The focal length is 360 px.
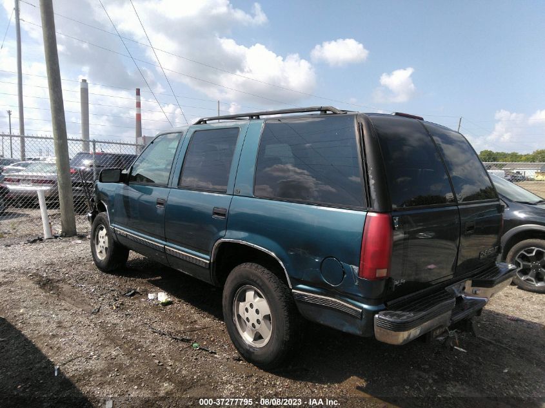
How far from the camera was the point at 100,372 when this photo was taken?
2.78 meters

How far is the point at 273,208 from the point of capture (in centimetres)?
269

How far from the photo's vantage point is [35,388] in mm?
2566

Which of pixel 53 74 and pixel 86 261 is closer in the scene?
pixel 86 261

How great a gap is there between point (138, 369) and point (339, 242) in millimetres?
1925

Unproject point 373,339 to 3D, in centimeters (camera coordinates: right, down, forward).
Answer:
(100, 133, 349)

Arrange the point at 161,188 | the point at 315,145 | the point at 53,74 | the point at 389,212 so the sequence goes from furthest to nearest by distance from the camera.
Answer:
1. the point at 53,74
2. the point at 161,188
3. the point at 315,145
4. the point at 389,212

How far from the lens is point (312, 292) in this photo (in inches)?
96.7

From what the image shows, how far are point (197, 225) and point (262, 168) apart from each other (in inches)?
34.2

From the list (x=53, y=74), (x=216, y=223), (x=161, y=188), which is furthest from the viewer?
(x=53, y=74)

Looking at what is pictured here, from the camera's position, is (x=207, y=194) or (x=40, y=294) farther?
(x=40, y=294)

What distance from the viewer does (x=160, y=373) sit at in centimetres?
279

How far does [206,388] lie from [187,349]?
61 cm

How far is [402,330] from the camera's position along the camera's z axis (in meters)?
2.12

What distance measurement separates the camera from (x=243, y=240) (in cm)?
284

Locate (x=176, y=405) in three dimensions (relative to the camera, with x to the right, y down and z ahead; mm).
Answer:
(-659, 1385, 2438)

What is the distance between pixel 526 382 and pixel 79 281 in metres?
5.04

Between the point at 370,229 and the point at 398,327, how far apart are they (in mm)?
602

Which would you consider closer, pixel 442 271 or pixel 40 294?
pixel 442 271

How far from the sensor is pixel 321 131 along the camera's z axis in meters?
2.62

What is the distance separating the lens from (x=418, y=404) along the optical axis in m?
2.52

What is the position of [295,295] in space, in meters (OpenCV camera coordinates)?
(0.16, 0.66, 2.56)

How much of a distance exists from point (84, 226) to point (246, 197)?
274 inches
